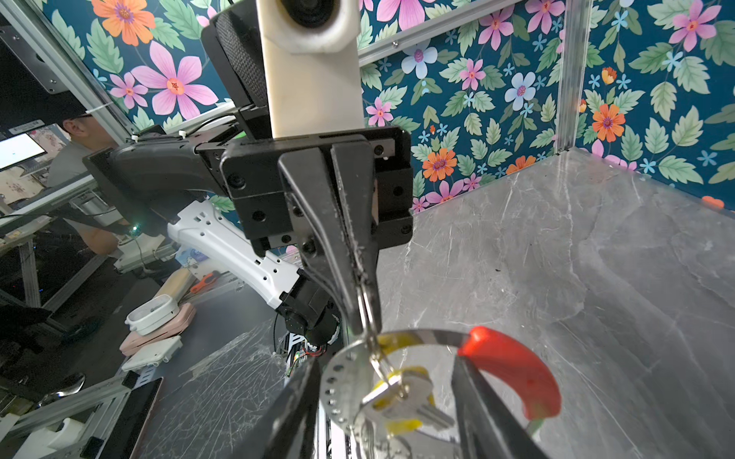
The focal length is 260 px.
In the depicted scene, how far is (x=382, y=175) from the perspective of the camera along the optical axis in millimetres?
154

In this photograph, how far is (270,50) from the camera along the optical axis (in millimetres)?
107

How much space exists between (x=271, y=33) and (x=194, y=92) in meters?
0.602

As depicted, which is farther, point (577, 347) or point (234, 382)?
point (234, 382)

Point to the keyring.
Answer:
(430, 336)

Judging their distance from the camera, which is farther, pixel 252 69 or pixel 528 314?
pixel 528 314

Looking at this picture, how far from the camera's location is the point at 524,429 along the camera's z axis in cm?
6.3

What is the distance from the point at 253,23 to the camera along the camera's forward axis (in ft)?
0.516

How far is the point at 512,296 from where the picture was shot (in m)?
0.461

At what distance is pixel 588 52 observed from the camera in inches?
24.75

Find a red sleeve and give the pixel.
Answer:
(513, 369)

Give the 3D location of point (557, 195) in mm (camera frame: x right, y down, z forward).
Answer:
(406, -56, 611)

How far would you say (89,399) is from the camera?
0.568 m

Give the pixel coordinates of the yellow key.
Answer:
(401, 397)

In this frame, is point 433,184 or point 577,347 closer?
point 577,347

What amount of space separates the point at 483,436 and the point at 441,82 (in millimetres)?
693

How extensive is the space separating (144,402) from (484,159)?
3.192 feet

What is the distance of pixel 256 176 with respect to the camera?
0.124 metres

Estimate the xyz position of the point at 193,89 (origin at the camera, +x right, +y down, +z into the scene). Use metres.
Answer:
(-0.401, -0.258, 0.537)

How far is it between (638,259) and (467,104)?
1.557 ft
